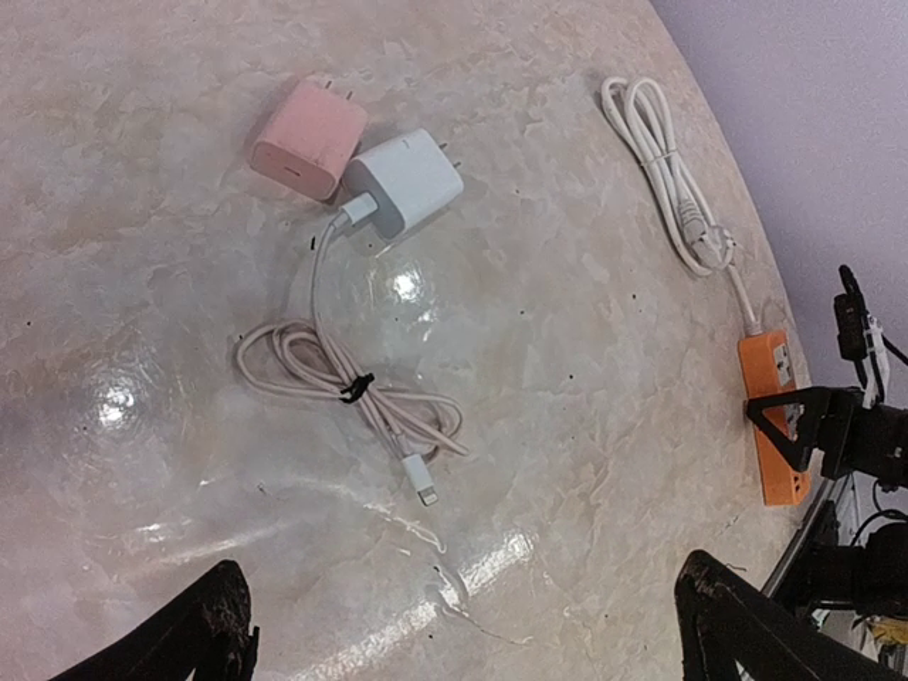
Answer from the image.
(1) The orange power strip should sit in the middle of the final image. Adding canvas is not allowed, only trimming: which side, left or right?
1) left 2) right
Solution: 1
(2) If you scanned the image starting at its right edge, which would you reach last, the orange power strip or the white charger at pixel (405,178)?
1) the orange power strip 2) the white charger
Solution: 2
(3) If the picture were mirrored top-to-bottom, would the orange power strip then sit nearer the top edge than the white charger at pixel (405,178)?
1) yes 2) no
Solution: 1
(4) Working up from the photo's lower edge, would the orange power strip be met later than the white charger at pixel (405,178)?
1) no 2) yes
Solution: 1
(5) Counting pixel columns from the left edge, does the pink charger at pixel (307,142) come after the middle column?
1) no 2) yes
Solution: 1
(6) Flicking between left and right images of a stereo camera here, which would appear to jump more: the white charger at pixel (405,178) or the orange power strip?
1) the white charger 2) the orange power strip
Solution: 1
